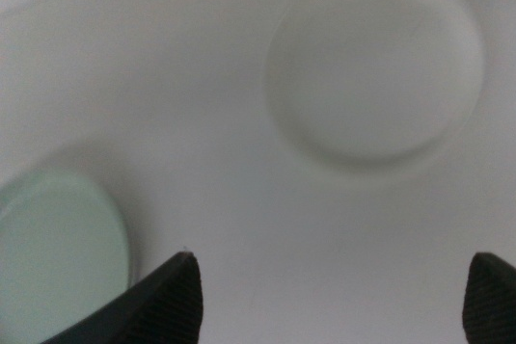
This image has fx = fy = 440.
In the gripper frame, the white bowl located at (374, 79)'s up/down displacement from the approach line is 0.01 m up.
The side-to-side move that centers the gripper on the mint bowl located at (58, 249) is 0.26 m left.
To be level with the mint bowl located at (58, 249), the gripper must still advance 0.28 m.
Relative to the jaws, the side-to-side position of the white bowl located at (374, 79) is 0.05 m right.
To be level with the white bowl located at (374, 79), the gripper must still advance 0.29 m.
